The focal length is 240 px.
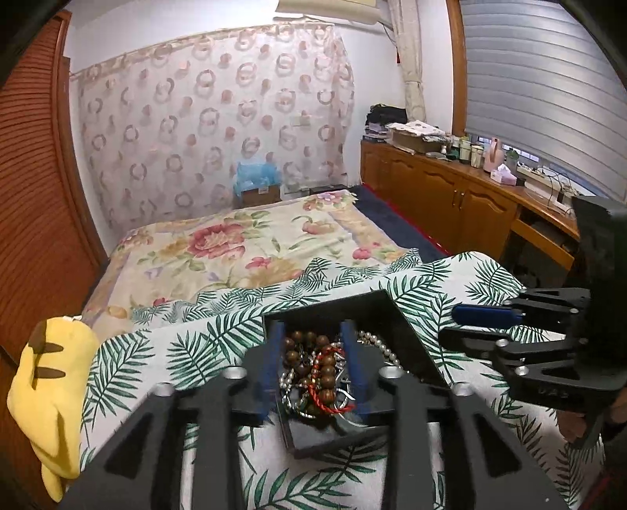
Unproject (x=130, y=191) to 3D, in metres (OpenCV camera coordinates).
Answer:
(-1.479, -0.613, 1.463)

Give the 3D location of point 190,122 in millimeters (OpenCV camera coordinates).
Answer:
(-927, -1092, 1410)

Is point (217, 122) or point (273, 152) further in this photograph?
point (273, 152)

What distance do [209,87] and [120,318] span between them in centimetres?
169.0

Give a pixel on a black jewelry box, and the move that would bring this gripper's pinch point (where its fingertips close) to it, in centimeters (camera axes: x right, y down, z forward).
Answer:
[386,310], offset (7.6, 1.0, 10.8)

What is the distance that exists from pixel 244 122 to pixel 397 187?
1.313 meters

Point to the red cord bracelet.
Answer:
(315, 396)

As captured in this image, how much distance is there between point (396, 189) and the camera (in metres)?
1.766

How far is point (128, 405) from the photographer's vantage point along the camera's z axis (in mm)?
176

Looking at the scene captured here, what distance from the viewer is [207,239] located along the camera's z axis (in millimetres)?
1023

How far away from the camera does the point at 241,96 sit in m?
1.448

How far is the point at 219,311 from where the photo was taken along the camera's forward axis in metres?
0.632

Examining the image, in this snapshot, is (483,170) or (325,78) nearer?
(483,170)

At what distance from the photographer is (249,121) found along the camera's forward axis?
1598 mm

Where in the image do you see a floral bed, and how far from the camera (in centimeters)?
(243, 243), 99.1 centimeters

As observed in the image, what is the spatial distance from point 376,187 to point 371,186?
0.242ft

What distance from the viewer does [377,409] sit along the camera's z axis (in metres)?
0.066

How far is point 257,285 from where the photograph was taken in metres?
0.750

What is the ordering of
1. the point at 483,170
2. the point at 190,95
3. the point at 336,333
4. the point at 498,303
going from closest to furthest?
the point at 336,333 < the point at 498,303 < the point at 483,170 < the point at 190,95

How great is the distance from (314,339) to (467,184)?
1391mm

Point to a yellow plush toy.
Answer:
(47, 377)
